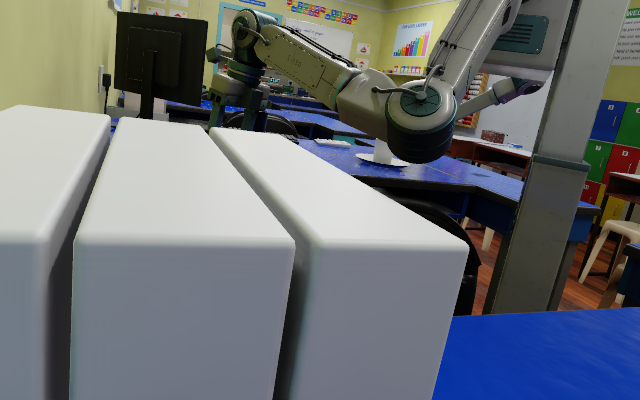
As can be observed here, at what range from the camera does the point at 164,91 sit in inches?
62.85

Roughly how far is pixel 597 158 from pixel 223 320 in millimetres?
5202

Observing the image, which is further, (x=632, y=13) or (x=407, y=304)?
(x=632, y=13)

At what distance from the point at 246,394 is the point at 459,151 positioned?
12.368 feet

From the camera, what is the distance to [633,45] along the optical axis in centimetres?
454.8

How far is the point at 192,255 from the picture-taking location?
114mm

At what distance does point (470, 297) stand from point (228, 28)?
36.881ft

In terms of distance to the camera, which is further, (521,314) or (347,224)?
(521,314)

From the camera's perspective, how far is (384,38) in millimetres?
9276

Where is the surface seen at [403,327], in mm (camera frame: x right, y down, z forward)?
(27, 41, 146)

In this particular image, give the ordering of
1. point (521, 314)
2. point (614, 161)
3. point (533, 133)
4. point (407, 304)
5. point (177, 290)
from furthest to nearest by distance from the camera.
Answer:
1. point (614, 161)
2. point (533, 133)
3. point (521, 314)
4. point (407, 304)
5. point (177, 290)

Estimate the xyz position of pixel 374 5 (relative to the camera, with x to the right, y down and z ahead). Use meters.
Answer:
(1.099, -3.921, 9.148)

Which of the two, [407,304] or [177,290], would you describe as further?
[407,304]

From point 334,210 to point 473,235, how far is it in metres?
3.828

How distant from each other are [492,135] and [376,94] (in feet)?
11.849

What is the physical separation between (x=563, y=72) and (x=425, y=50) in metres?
7.434

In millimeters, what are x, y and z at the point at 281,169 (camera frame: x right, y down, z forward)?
(-18, -14, 216)

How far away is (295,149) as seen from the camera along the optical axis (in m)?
0.286

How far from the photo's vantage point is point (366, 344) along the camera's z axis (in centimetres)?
14.2

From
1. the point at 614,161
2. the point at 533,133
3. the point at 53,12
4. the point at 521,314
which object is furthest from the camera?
the point at 614,161

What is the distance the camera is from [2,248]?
99 mm

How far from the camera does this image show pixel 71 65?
862 mm

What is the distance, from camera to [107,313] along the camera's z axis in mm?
111
